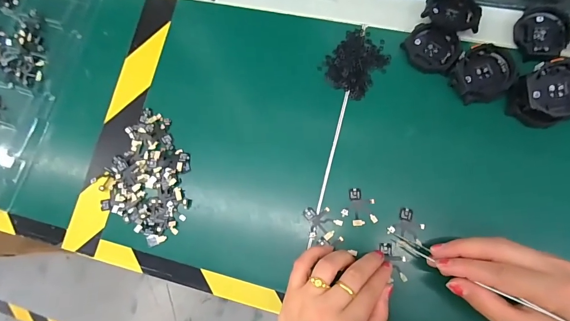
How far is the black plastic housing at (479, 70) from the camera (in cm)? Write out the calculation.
Edges: (449, 74), (517, 74)
Actual span ≈ 6.4 cm
Span in the image = 517 - 449 = 68 px
Focal length ≈ 330 px
Depth = focal length × actual span / span in the image = 330 × 6.4 / 68 = 31.1 cm
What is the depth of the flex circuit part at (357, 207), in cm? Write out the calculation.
Edges: (357, 187), (357, 227)
Actual span ≈ 3.7 cm
Span in the image = 227 - 187 = 40 px
Depth = focal length × actual span / span in the image = 330 × 3.7 / 40 = 30.5 cm
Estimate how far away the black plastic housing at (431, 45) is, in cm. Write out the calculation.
Edges: (401, 47), (461, 47)
Actual span ≈ 5.9 cm
Span in the image = 461 - 401 = 60 px
Depth = focal length × actual span / span in the image = 330 × 5.9 / 60 = 32.5 cm
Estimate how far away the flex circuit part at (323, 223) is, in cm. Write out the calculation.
Edges: (305, 220), (342, 220)
Actual span ≈ 3.6 cm
Span in the image = 342 - 305 = 37 px
Depth = focal length × actual span / span in the image = 330 × 3.6 / 37 = 32.1 cm
